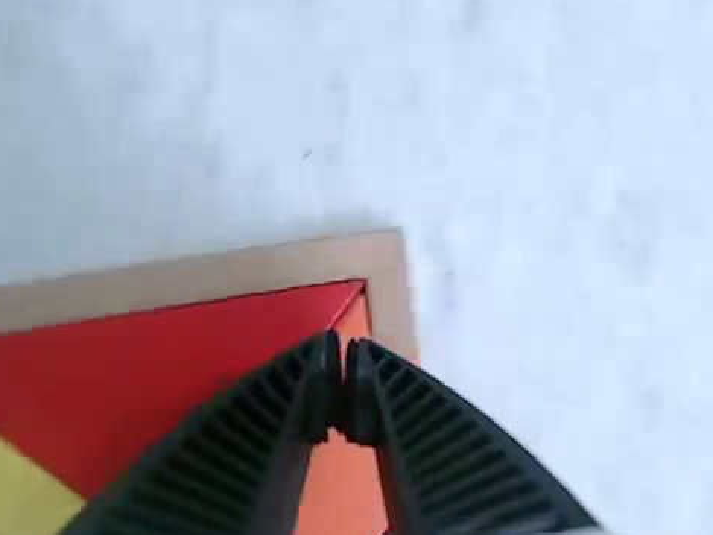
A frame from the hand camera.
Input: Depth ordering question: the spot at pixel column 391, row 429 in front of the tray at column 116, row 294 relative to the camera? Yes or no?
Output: Yes
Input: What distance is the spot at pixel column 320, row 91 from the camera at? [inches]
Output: It's about 6 in away.
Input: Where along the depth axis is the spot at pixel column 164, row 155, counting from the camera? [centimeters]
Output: Estimated at 15 cm.
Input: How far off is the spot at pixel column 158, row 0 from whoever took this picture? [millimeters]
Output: Approximately 149 mm.
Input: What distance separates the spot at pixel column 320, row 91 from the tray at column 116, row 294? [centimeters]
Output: Estimated: 6 cm.
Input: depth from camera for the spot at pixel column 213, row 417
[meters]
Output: It's roughly 0.10 m from the lens.
